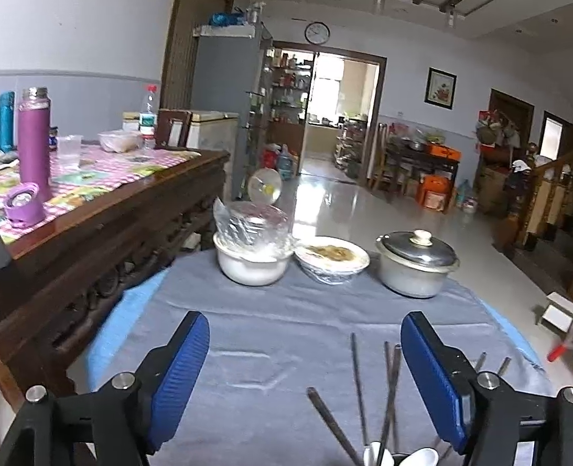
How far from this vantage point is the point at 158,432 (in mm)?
66

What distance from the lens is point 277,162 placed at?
450.4cm

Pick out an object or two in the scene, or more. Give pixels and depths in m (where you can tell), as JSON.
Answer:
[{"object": "film-covered dish", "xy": [332, 257]}, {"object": "carved wooden sideboard", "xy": [40, 282], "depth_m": 0.339}, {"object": "lidded metal pot", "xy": [416, 263], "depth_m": 0.692}, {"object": "purple flask", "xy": [34, 139], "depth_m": 0.398}]

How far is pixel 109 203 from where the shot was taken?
0.494m

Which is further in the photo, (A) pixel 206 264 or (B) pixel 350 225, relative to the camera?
(B) pixel 350 225

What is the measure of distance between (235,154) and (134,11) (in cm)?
161.1

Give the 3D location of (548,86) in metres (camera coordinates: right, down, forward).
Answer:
(4.502, -2.563, 3.746)

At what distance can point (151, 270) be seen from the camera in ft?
2.306

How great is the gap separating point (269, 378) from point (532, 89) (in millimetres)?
6014

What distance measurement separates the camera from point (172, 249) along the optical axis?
2.663 ft

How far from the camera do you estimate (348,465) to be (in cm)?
32.2

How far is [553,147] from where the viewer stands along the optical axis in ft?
13.797

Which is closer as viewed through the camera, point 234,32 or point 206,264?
point 206,264

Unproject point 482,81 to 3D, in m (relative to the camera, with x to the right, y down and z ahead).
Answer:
(3.093, -2.431, 4.033)

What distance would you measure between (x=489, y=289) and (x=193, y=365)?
8.408 ft

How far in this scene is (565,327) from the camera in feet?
4.644

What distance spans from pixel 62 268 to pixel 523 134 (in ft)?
19.848

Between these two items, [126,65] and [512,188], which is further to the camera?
[512,188]
